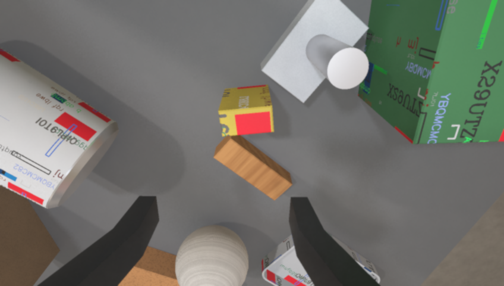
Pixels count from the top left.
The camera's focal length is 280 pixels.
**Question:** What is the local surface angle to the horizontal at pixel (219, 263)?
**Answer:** 50 degrees

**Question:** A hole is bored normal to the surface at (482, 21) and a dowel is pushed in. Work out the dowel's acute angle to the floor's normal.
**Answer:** 0 degrees

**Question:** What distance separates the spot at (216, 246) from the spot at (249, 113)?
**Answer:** 12.6 centimeters

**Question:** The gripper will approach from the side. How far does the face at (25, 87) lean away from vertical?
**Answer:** 14 degrees

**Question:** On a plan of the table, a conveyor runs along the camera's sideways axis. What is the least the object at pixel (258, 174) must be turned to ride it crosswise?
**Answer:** 49 degrees

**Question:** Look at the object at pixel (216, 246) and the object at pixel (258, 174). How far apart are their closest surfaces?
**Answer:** 5.0 centimeters

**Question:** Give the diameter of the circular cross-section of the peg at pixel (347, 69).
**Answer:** 1.9 centimeters

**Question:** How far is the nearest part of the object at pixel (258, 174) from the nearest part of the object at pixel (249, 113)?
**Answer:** 1.7 centimeters

